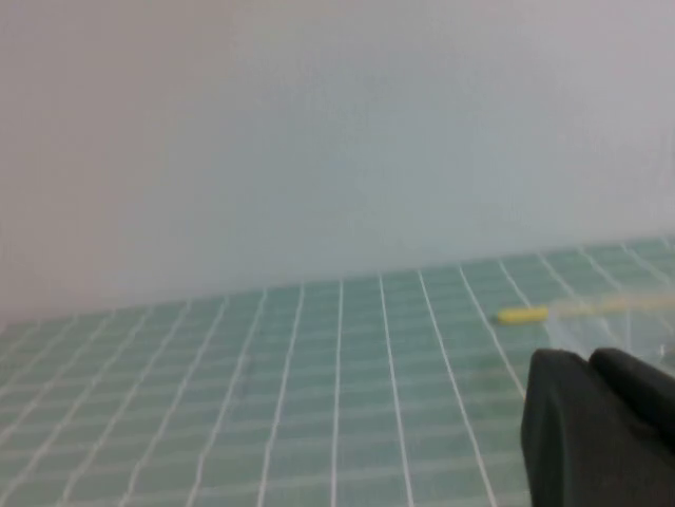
### how much further is the spot at pixel (65,196) than the spot at pixel (73,487) from the cam
In cm, please. Leave out the unit.
29.0

### How far is the spot at pixel (610,388) away from the spot at pixel (65,196)? In cm, please. Leave out the unit.
78.8

### please estimate depth for the spot at pixel (210,183)
In cm, please. Leave out the unit.
77.9

### closer to camera: the spot at pixel (443,89) or the spot at pixel (328,407)?
spot at pixel (328,407)

### What is the distance between the camera and the spot at pixel (610,388)? In cm, please. Leave out the unit.
9.8

### Could you check if the spot at pixel (253,420) is closer to the camera than 70 cm? Return a boolean.
True

### Distance from the spot at pixel (73,487) to the spot at pixel (253,420)? In cm, please. Leave out the unit.
14.5

